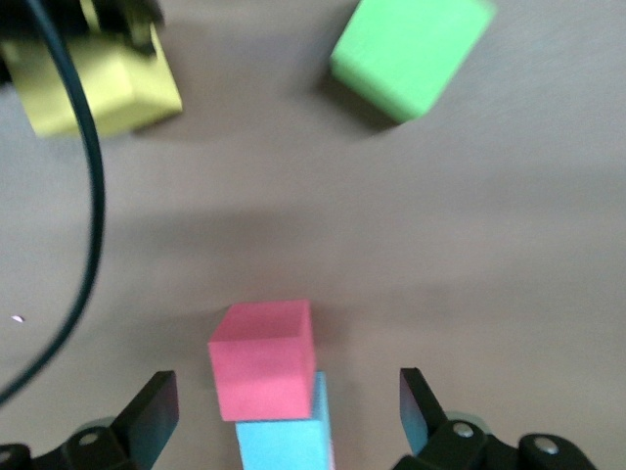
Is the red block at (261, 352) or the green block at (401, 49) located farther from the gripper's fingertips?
green block
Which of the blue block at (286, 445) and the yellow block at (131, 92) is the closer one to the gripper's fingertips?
blue block
